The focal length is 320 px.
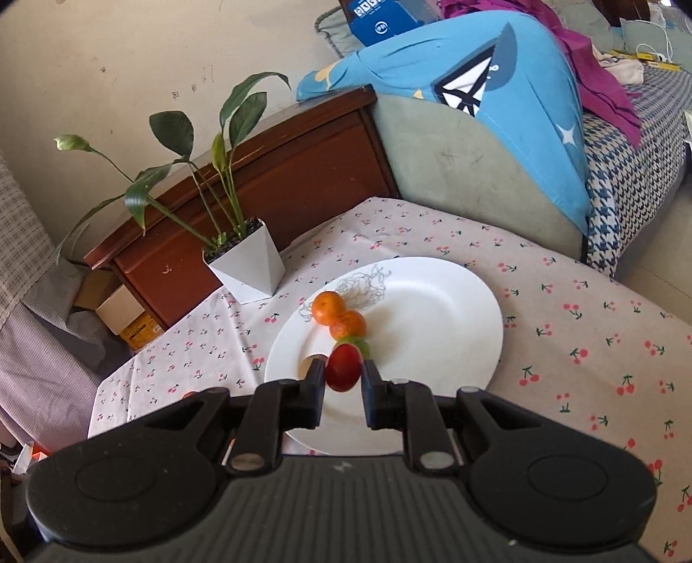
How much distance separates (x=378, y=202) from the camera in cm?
48.8

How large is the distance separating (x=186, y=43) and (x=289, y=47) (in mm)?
275

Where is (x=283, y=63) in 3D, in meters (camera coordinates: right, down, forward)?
(-0.150, -0.597, 0.684)

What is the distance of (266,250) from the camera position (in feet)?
1.279

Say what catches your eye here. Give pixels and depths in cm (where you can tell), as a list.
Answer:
- small red fruit [343, 367]: 13.7 cm
- green fruit [360, 345]

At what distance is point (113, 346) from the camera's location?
0.552 m

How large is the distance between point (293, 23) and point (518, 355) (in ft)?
2.984

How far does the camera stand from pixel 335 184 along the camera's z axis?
48.6 centimetres

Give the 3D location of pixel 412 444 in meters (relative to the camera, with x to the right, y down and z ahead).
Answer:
(0.016, 0.033, 0.064)

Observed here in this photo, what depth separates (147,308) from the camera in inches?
17.59

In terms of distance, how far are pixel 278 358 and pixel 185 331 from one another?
22.1 centimetres

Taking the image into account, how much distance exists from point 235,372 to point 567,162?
1.300ft

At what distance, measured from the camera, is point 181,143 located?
35.8 cm

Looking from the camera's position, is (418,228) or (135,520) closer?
(135,520)

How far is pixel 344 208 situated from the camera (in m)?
0.510

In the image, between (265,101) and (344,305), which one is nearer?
(344,305)

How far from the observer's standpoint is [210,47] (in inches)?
23.30

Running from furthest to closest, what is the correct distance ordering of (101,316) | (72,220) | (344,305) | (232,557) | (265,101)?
1. (72,220)
2. (101,316)
3. (265,101)
4. (344,305)
5. (232,557)
